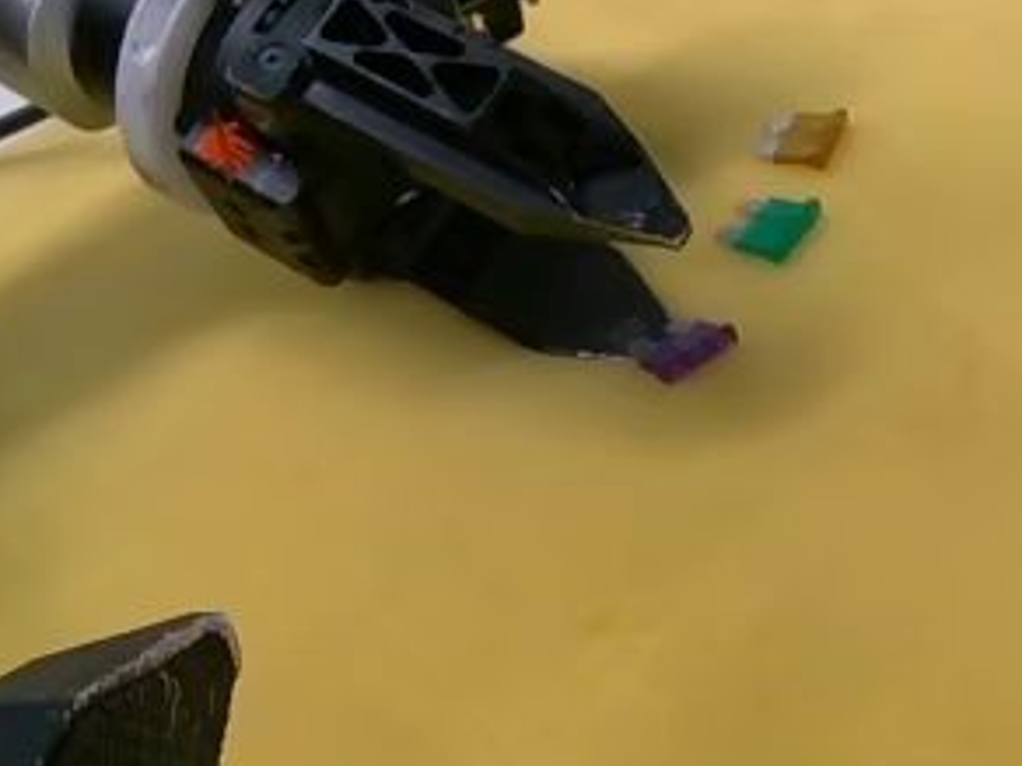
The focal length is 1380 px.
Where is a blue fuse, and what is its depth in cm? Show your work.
Location: (775, 225)
Opposite edges: (722, 232), (810, 232)
Apparent span = 810 - 722 = 88 px
Real span ≈ 1.9 cm
Depth = focal length · real span / apparent span = 1380 · 1.9 / 88 = 29.8 cm
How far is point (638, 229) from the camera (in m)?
0.245
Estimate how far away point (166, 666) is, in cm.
9.0
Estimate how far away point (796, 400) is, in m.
0.263
